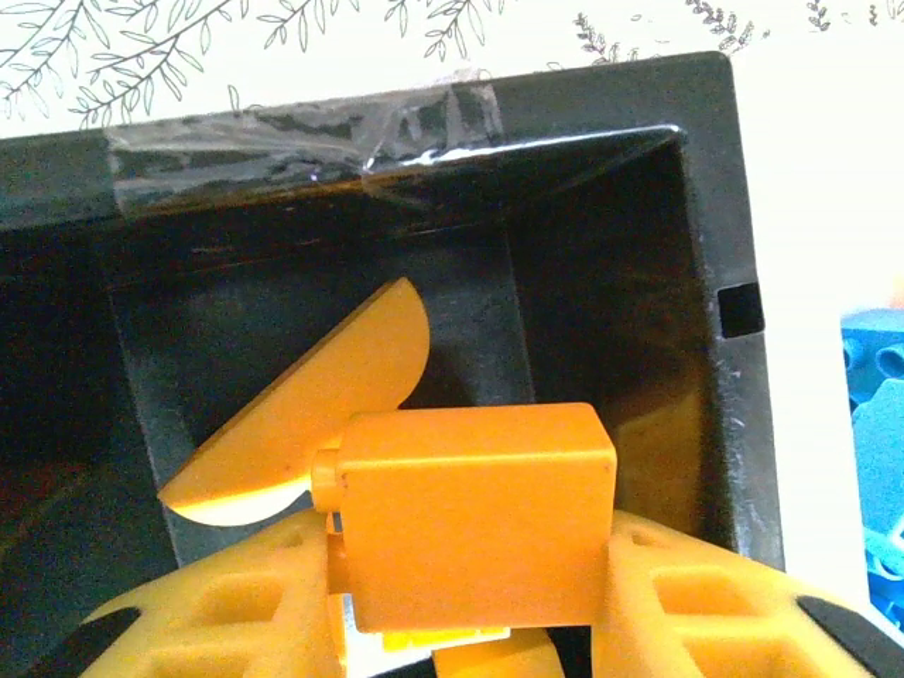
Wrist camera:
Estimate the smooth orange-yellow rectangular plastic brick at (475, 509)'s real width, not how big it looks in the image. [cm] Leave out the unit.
3.7
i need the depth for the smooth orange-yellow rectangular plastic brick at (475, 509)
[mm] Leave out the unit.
76
